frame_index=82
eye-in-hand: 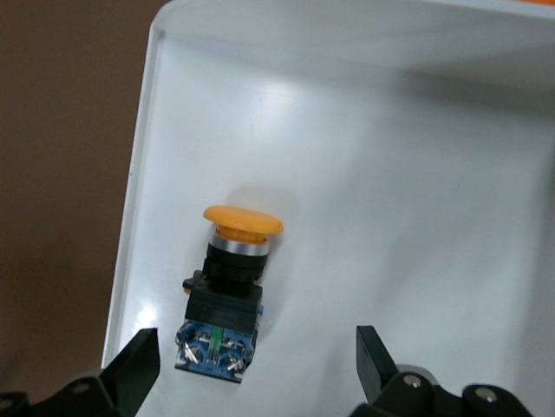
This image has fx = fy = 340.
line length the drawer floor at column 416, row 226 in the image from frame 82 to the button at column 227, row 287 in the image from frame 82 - 0.111 m.
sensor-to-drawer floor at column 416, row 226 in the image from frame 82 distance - 0.191 m.
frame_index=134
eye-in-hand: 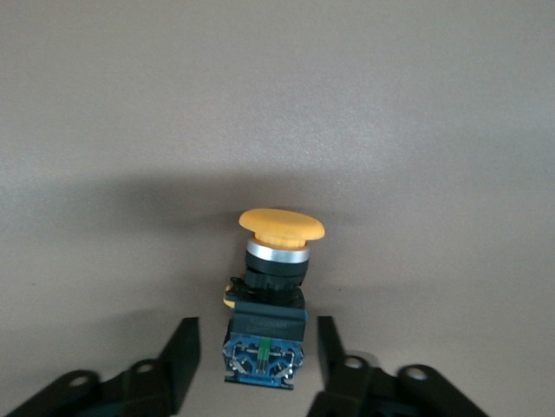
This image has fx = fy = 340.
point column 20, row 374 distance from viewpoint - 0.173 m.
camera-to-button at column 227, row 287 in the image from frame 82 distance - 0.173 m.
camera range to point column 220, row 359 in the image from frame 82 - 0.177 m.
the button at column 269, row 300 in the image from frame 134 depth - 0.158 m.
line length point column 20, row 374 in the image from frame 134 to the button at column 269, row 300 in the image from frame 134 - 0.137 m.
